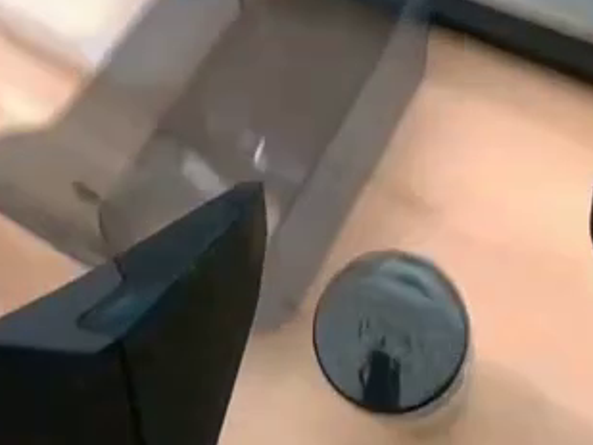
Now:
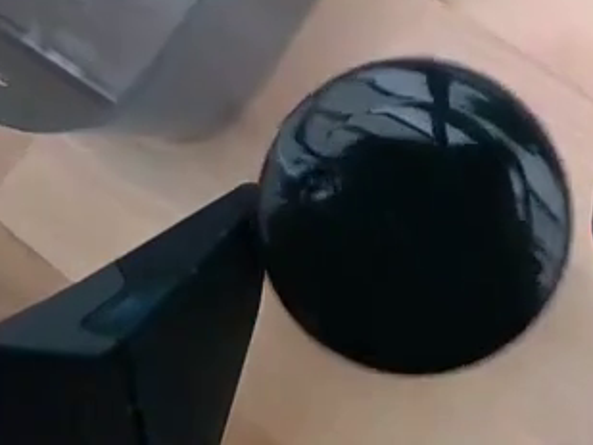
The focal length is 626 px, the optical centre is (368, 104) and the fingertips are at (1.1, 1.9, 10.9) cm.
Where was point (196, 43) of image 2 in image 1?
[270, 261]
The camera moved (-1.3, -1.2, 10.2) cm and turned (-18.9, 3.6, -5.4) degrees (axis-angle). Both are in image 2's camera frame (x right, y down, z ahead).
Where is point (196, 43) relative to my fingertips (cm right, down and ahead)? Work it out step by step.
In image 1: (270, 261)
Lens distortion: small
Without the rotation = (270, 261) rotated by (18.9, -3.6, 5.4) degrees = (227, 40)
Parallax in x = 227 − 196 = 31 px
Pixels from centre = 227 − 368 = -141 px
Depth = (focal length × move right − pixels from centre × move ahead) / parallax = (626 × (-1.3) − (-141) × 10.2) / 31 = (-813.8 − (-1438.2)) / 31 = 624.4 / 31 = 20.1 cm
Right of the camera = (x − centre x) × depth / focal length = (196 − 368) × 20.1 / 626 = -5.5 cm
Down from the camera = (y − centre y) × depth / focal length = (43 − 104) × 20.1 / 626 = -2.0 cm
Offset = (right, down, depth) − fingertips = (-5.5, -2.0, 20.1) − (1.1, 1.9, 10.9) = (-6.6, -3.9, 9.2) cm
Would closing now pinch that exact spot? no
